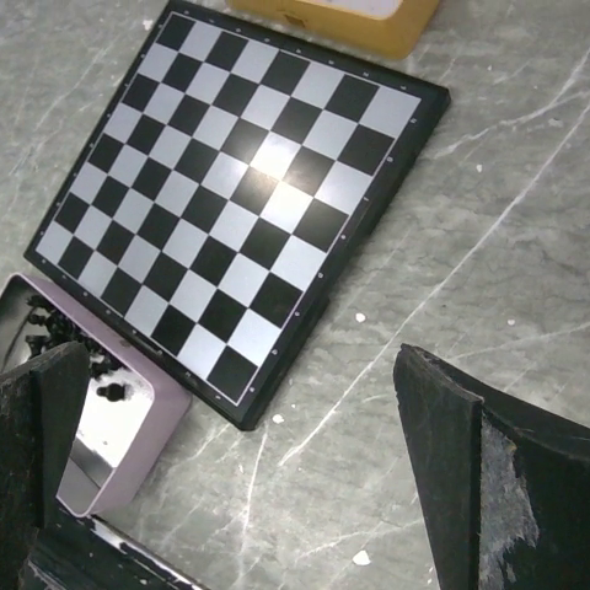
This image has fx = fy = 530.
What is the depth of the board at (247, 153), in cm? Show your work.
True span ≈ 27.8 cm
Opposite edges: (133, 343), (313, 45)
Apparent span = √((313 - 133)² + (343 - 45)²) = 348 px
Depth = focal length × true span / apparent span = 530 × 27.8 / 348 = 42.3 cm
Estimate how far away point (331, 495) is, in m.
0.363
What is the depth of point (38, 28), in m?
0.587
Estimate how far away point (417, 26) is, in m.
0.389
